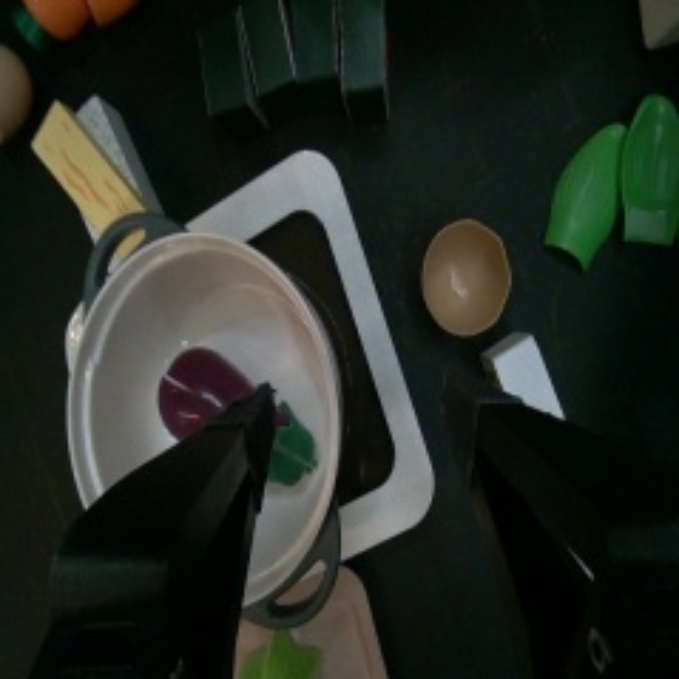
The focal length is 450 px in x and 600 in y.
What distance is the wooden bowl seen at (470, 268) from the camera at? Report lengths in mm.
216 millimetres.

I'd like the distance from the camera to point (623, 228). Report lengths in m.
0.219 metres.

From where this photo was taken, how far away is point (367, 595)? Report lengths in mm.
238 millimetres.

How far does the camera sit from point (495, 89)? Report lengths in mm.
225 millimetres.

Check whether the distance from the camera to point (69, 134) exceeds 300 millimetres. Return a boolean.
False

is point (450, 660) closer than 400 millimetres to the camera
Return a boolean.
True

